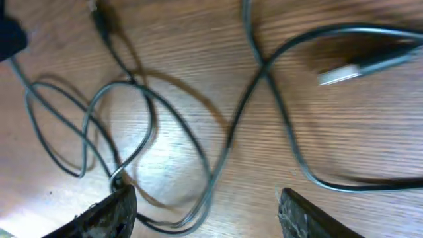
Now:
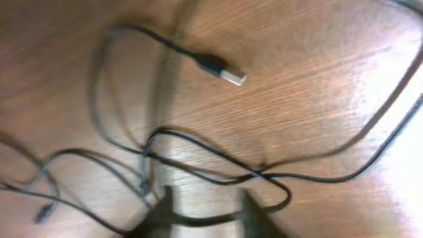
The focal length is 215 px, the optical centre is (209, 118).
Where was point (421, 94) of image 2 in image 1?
out of view
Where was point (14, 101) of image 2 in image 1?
[161, 12]
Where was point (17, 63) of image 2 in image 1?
out of view
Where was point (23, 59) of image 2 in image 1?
out of view
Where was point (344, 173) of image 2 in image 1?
out of view
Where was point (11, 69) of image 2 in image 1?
out of view
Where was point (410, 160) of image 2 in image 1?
out of view
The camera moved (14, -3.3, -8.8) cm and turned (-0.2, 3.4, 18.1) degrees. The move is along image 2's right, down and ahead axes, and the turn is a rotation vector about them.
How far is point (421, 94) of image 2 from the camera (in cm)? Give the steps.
In image 1: out of view, so can't triangulate
Estimated depth ≈ 11.9 cm
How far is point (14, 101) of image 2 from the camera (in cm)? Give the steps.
In image 1: (161, 12)
Lens distortion: small
Without the rotation = (161, 12) rotated by (0.2, -3.4, -18.1) degrees = (116, 32)
Shift in x = 116 − 14 = 102 px
Pixels from centre = 116 − 209 = -93 px
Depth = (focal length × move right − pixels from centre × move ahead) ÷ shift = (215 × 14 − (-93) × (-8.8)) ÷ 102 = (3010 − 818.4) ÷ 102 = 2191.6 ÷ 102 = 21.5 cm
